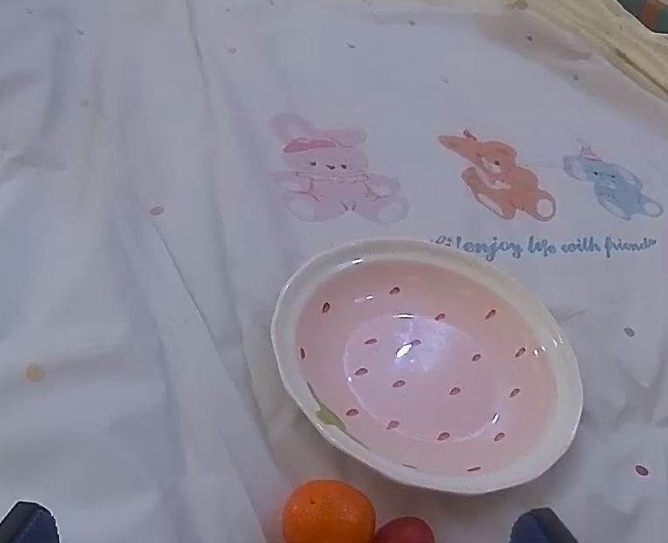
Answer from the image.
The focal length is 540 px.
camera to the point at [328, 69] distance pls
61.9 cm
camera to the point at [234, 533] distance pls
22.5 cm
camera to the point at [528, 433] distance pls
29.9 cm
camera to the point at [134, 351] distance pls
27.9 cm
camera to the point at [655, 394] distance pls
34.7 cm
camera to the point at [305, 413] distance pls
26.4 cm
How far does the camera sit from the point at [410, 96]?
60.6 cm
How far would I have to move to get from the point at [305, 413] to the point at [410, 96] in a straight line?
45.4 cm
